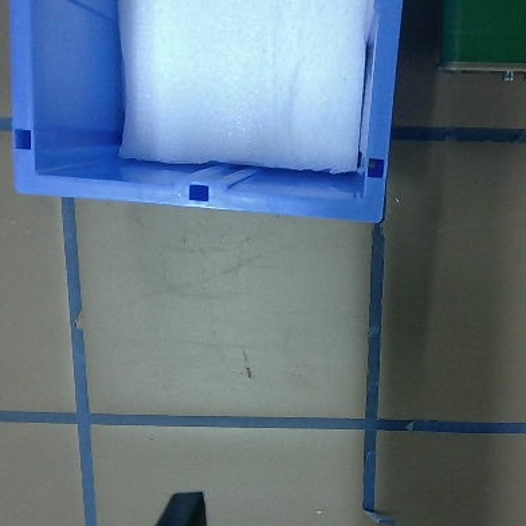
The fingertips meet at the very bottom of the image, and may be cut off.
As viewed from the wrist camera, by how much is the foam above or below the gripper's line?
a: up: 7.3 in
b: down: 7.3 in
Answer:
a
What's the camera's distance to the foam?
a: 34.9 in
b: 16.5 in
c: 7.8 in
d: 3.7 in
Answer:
b
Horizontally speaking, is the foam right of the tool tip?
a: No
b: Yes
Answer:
a
